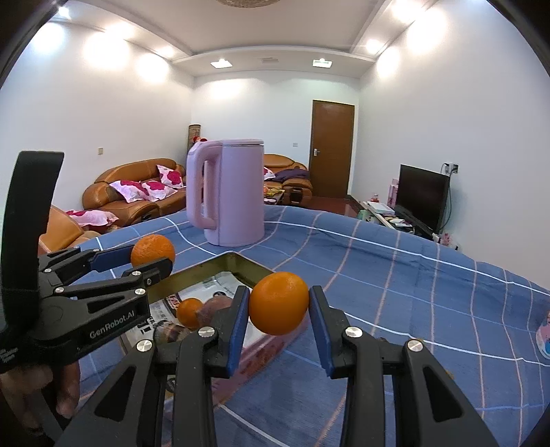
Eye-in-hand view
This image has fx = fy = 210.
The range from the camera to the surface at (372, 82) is 262.1 centimeters.
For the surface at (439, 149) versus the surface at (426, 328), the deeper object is the surface at (439, 149).
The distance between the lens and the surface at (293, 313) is 10.7 centimeters.
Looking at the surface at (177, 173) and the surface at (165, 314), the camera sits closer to the surface at (165, 314).
